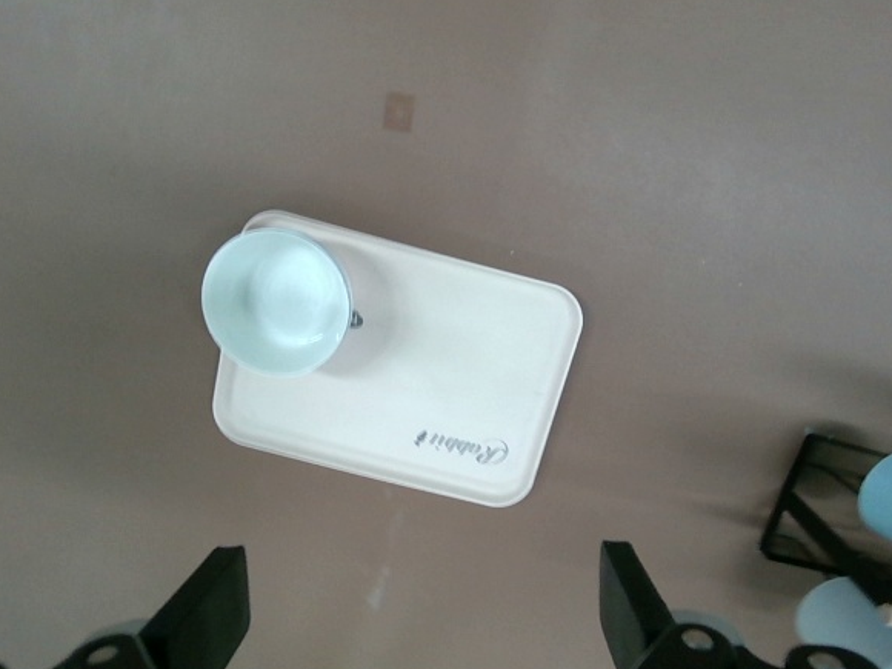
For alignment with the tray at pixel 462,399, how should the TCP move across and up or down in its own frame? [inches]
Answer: Right: 0.3 inches / down: 1.4 inches.
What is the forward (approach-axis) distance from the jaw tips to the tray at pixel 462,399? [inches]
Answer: 15.2 inches.
